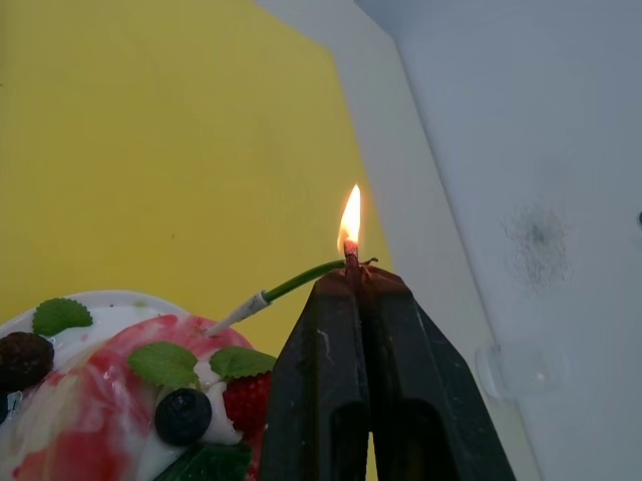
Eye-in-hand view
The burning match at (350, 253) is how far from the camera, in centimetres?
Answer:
around 10.4 centimetres
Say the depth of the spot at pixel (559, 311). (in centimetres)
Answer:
around 54.2 centimetres
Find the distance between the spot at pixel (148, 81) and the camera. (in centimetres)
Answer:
around 24.3 centimetres
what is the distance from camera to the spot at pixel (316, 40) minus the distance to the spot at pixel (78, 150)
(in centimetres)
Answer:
around 28.6 centimetres
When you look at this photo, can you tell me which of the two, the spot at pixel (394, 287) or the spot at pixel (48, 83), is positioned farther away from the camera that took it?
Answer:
the spot at pixel (48, 83)
